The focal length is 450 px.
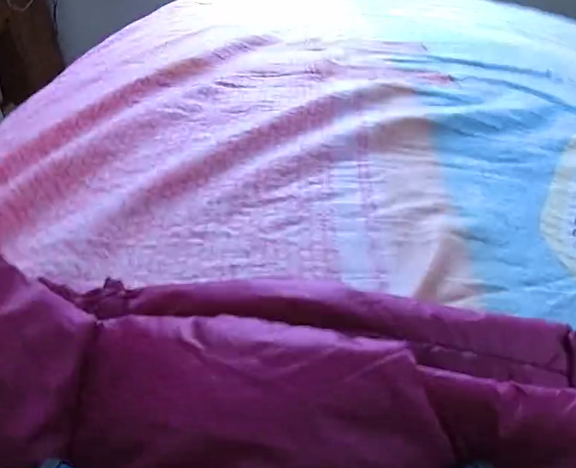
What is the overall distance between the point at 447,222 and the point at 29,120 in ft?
1.02

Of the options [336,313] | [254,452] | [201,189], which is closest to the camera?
[254,452]

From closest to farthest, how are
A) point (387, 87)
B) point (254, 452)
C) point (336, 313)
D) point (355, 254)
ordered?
point (254, 452) < point (336, 313) < point (355, 254) < point (387, 87)

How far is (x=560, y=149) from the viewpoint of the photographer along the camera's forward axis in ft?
0.81

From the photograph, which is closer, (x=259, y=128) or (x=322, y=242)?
(x=322, y=242)

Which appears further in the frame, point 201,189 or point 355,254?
point 201,189

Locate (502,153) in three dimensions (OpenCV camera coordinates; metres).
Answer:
(0.121, -0.051, 0.235)

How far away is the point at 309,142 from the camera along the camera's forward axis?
0.23m

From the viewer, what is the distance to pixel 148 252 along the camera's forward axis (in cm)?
17.0

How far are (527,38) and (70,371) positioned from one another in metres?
0.67

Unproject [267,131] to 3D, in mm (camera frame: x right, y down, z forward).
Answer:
(-11, -58, 248)

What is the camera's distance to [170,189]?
8.03 inches

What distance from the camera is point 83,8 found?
1545 mm

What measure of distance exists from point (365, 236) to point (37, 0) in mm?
1860

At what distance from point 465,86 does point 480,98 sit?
0.086 feet

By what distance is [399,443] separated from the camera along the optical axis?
92mm

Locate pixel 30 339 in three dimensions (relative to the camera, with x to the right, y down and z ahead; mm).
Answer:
(-68, 25, 102)

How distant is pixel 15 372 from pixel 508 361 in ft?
0.44

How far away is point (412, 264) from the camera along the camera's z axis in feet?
0.52

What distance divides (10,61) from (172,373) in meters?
1.77

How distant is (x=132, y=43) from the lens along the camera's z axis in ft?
1.57

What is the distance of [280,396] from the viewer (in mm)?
95

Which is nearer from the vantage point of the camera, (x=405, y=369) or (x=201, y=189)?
(x=405, y=369)
